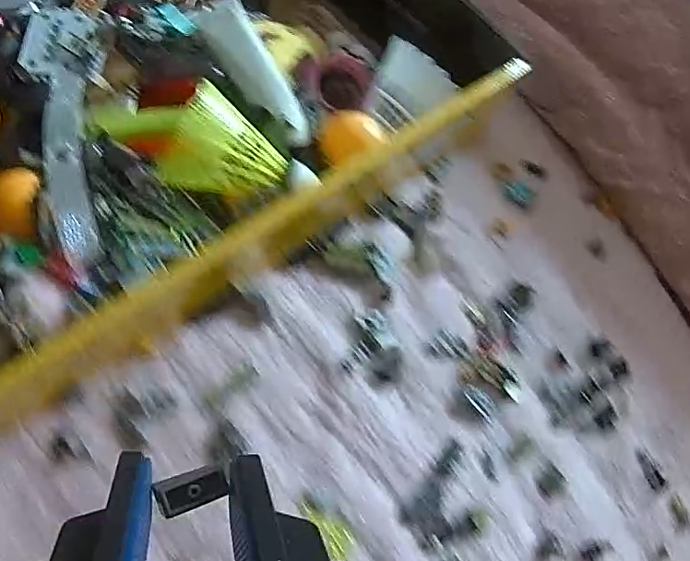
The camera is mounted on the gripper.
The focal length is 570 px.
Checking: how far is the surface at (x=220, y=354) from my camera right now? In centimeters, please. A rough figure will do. 30 cm.
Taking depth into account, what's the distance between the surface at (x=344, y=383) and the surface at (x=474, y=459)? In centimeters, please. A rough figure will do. 9 cm.
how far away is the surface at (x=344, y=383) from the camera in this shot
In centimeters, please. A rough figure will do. 32 cm.
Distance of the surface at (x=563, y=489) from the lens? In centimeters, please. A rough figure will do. 33 cm.
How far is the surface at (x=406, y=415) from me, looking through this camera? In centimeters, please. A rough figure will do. 32 cm.
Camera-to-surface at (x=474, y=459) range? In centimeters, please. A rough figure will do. 32 cm.
